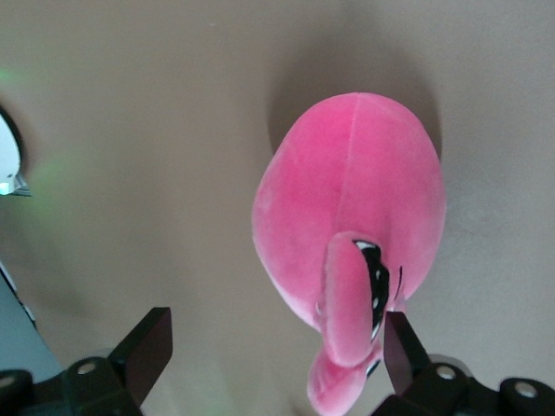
With respect to the fingers, the pink toy at pixel 350,211 is located on the right.
Along the tool axis, the pink toy at pixel 350,211 sits beyond the tool tip by 36 millimetres.
Looking through the wrist camera, the vertical separation between the gripper's forward line and the pink toy at pixel 350,211 is 51 millimetres up.
